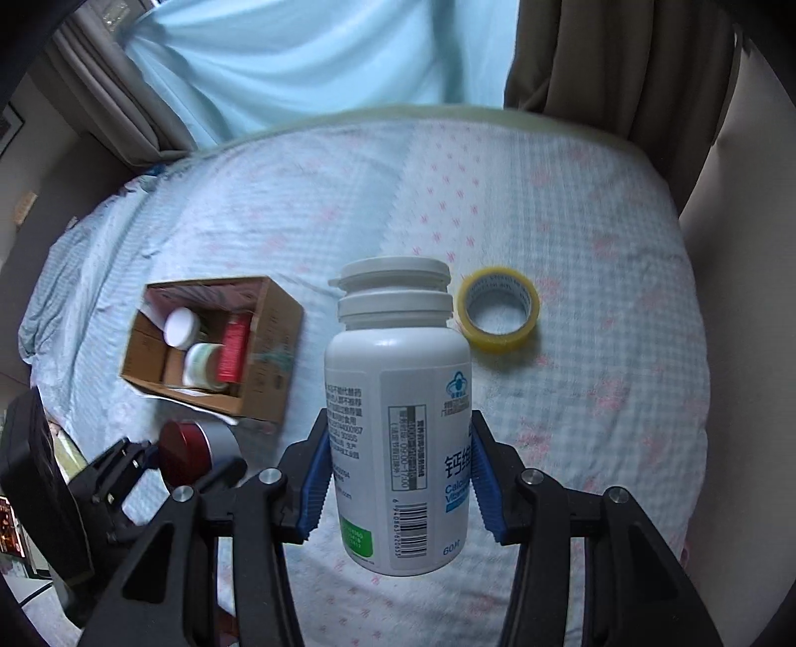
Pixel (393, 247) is 0 mm above the bed.
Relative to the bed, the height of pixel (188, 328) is 52 mm.
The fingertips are 210 mm off the bed.
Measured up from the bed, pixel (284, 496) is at 270 mm.
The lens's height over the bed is 342 mm.
